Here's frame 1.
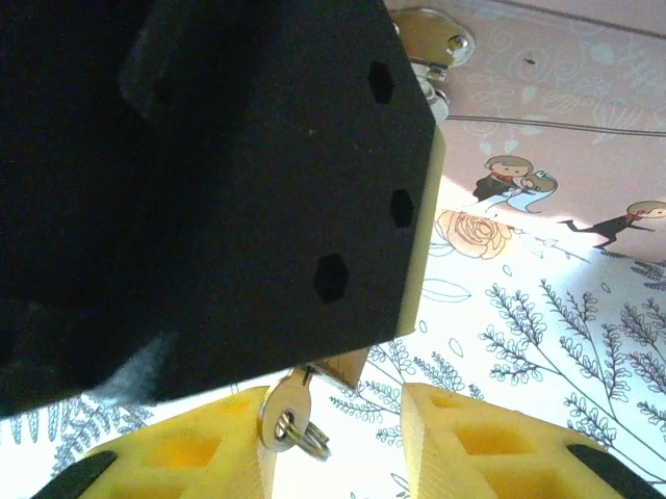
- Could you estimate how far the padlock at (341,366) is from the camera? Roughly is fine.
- Looks like 3 inches.
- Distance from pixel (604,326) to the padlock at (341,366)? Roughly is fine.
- Looks like 5 inches.
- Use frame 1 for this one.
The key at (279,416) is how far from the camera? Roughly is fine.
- Estimated at 3 inches.
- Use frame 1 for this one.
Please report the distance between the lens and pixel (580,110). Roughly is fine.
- That's 4 inches.
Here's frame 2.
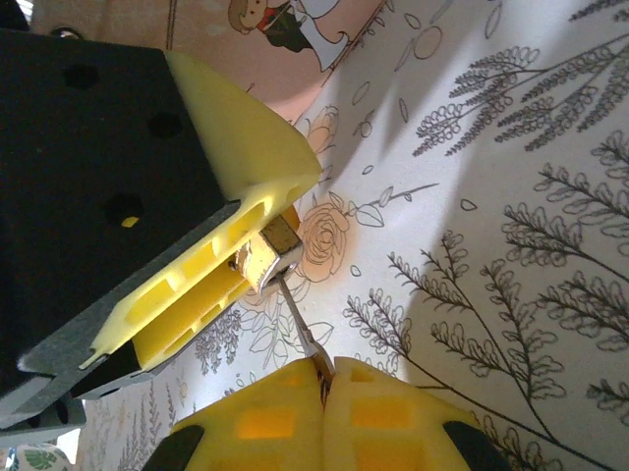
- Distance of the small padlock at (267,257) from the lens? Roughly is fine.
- The camera is 3 inches from the small padlock at (267,257).
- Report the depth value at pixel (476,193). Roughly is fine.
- 3 inches, roughly.
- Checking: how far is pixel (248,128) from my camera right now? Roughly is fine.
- About 3 inches from the camera.
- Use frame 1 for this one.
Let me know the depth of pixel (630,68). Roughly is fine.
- It's roughly 4 inches from the lens.
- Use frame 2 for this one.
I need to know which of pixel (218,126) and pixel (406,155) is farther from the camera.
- Pixel (406,155) is further away.
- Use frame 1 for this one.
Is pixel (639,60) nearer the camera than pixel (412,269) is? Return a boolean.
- false
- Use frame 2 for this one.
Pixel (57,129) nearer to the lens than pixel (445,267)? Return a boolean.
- true
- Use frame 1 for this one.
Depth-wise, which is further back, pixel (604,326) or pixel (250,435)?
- The more distant is pixel (604,326).
